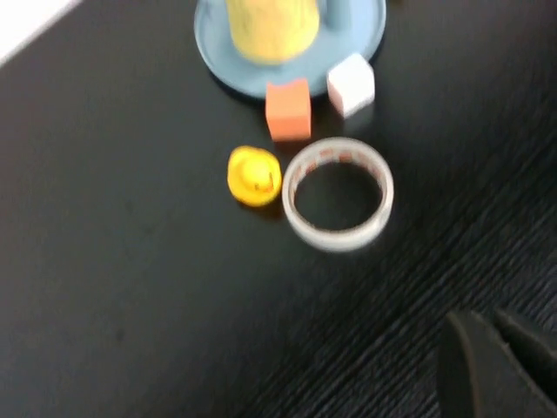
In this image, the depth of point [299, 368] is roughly 16 in.
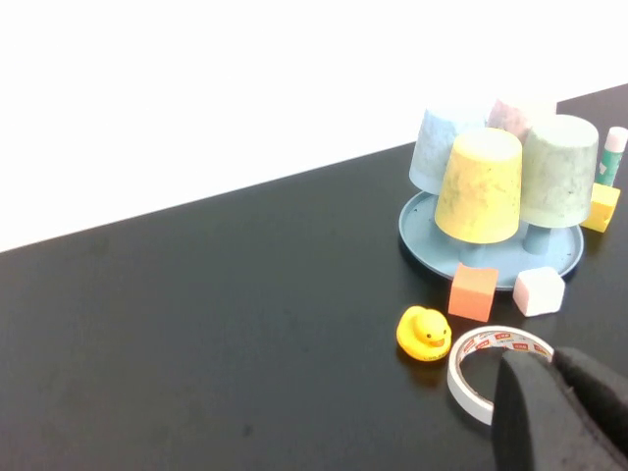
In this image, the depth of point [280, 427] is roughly 18 in.
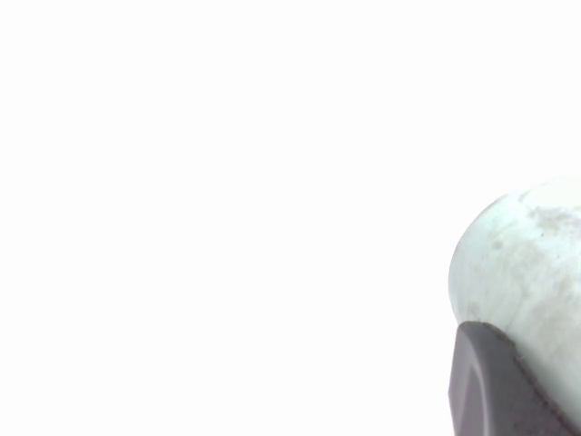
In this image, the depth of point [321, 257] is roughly 22 in.
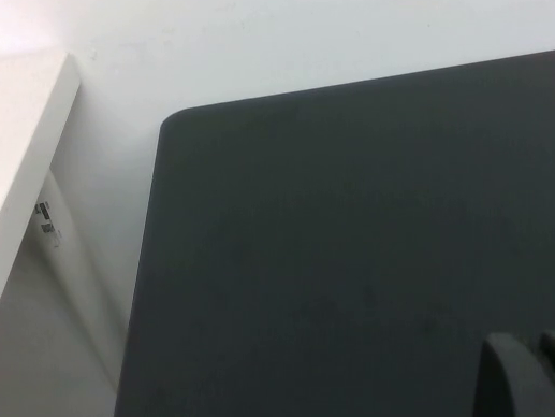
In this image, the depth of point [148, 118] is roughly 24 in.
